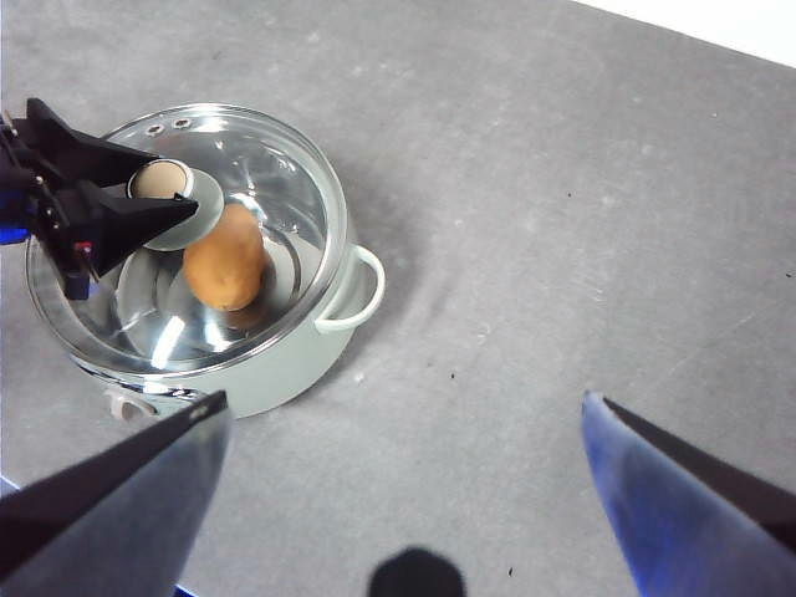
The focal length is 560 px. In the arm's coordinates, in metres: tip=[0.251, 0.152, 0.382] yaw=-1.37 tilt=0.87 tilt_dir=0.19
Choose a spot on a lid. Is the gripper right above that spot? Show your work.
Lid: at (142, 323)
Spot straight below the gripper: (395, 545)
Error right in the image ≈ -0.224 m
Error up in the image ≈ 0.173 m
Image right, in the arm's axes = (cos(yaw), sin(yaw)) = (cos(-1.37), sin(-1.37)) = (0.199, -0.980)
Image up, in the arm's axes = (-sin(yaw), cos(yaw)) = (0.980, 0.199)
Move = error right × image right + error up × image up = -0.224 × (0.199, -0.980) + 0.173 × (0.980, 0.199) = (0.125, 0.254) m
Target = tip + move = (0.251, 0.152) + (0.125, 0.254) = (0.376, 0.406) m
Length of the move = √(0.125² + 0.254²) = 0.283 m
Lined up (within 0.02 m)? 0.283 ≥ 0.02, so no
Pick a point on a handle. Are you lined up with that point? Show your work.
Handle: at (325, 323)
Spot straight below the gripper: (395, 545)
Error right in the image ≈ -0.054 m
Error up in the image ≈ 0.139 m
Image right, in the arm's axes = (cos(yaw), sin(yaw)) = (cos(-1.37), sin(-1.37)) = (0.199, -0.980)
Image up, in the arm's axes = (-sin(yaw), cos(yaw)) = (0.980, 0.199)
Move = error right × image right + error up × image up = -0.054 × (0.199, -0.980) + 0.139 × (0.980, 0.199) = (0.125, 0.081) m
Target = tip + move = (0.251, 0.152) + (0.125, 0.081) = (0.376, 0.233) m
Length of the move = √(0.125² + 0.081²) = 0.149 m
Lined up (within 0.02 m)? 0.149 ≥ 0.02, so no
